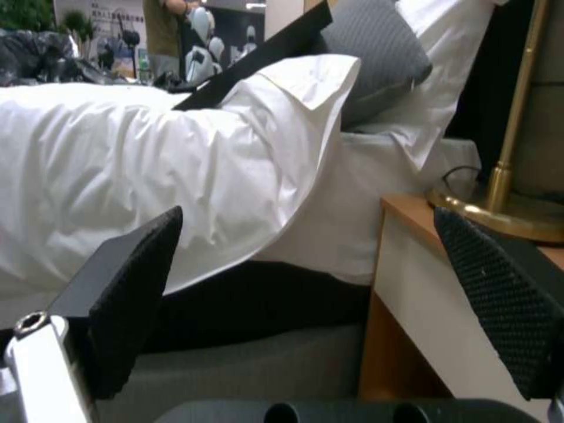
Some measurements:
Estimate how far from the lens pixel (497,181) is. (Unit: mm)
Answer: It's 480 mm away.
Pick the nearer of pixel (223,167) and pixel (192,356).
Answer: Pixel (223,167) sits closer.
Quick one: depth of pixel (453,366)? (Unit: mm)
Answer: I'd estimate 425 mm.
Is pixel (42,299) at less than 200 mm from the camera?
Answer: No
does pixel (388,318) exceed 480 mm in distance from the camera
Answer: Yes
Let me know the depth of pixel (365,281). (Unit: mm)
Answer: Looks like 626 mm.
